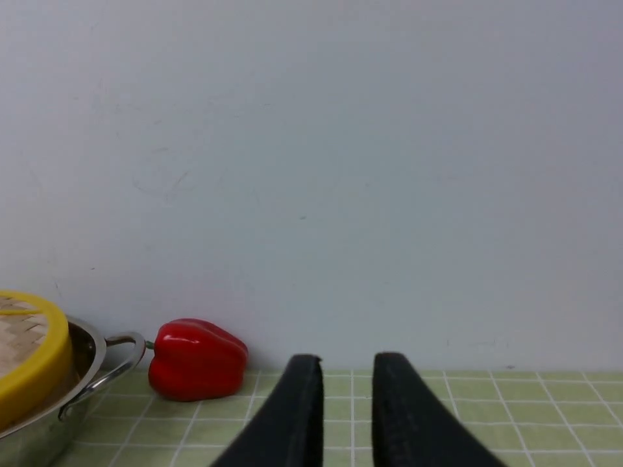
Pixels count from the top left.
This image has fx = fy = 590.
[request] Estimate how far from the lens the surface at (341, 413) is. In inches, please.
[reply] I'd estimate 22 in.
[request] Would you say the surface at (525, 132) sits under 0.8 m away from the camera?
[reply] Yes.
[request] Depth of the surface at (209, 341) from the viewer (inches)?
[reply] The surface at (209, 341) sits about 23 in away.
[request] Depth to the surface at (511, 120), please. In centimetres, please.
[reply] I'd say 54 cm.
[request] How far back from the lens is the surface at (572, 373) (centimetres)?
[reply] I'd say 61 cm.
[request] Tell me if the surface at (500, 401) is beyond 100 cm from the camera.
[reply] No.
